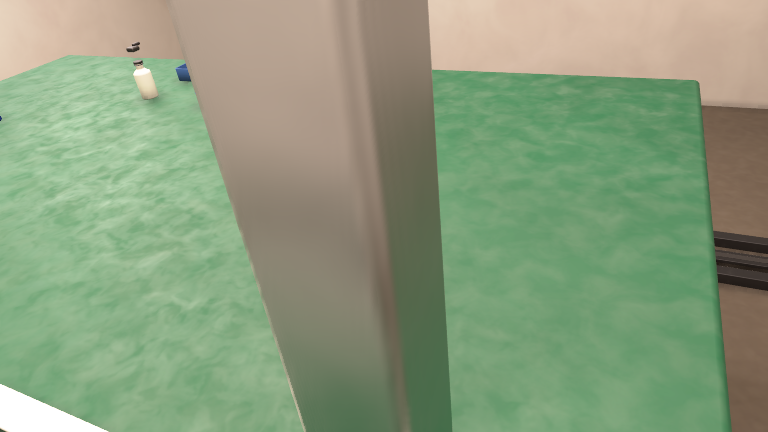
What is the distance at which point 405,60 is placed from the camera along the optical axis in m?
0.16

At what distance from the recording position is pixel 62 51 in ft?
10.36

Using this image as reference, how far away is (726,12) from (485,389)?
108.35 inches

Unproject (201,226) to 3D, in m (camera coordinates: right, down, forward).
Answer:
(-0.301, 0.017, 0.865)

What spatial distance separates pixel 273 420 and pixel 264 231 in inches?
16.68

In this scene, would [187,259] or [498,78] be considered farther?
[498,78]

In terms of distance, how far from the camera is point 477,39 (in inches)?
121.14

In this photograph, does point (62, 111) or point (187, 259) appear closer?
point (187, 259)

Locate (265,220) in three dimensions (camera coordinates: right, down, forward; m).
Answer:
(-0.040, 0.002, 0.175)

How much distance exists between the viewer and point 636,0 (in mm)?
2640

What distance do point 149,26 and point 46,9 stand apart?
0.73 m

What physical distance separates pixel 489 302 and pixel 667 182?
0.40 m

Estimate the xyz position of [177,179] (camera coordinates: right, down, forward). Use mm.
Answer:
(-399, -70, 1014)

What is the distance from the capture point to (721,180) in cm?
218.5

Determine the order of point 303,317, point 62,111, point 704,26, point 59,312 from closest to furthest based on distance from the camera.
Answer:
point 303,317 → point 59,312 → point 62,111 → point 704,26

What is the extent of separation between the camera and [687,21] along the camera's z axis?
260.0 centimetres

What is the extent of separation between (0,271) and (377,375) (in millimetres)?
861

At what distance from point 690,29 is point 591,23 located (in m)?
0.47

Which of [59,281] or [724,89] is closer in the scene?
[59,281]

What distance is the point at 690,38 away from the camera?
2635 millimetres

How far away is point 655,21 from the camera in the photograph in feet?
8.71

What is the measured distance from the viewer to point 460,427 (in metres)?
0.51

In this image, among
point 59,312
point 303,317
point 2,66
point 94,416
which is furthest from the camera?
point 2,66
